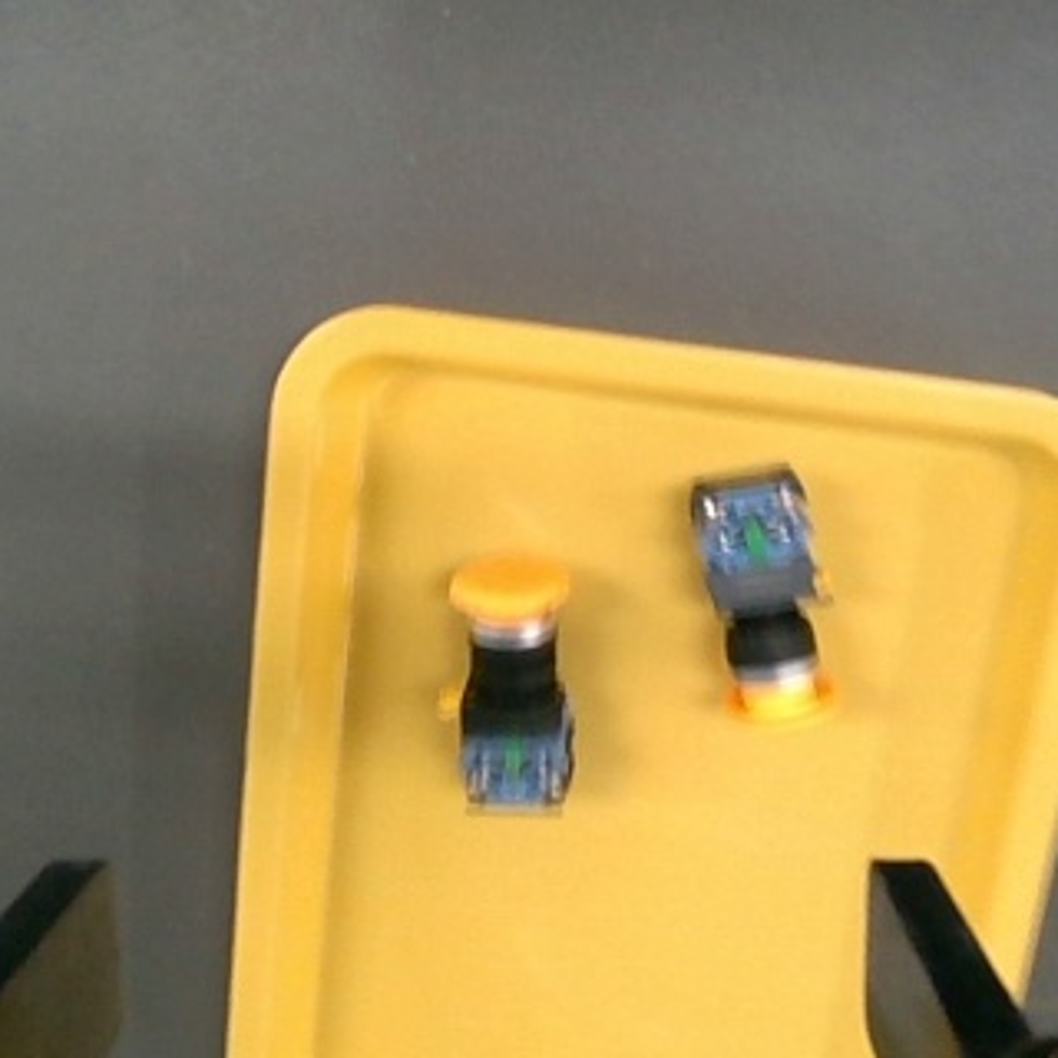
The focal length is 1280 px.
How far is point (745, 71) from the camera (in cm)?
40.3
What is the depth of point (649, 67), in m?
0.405
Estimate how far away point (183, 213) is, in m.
0.428
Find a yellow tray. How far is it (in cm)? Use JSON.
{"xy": [576, 1026], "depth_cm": 47.2}
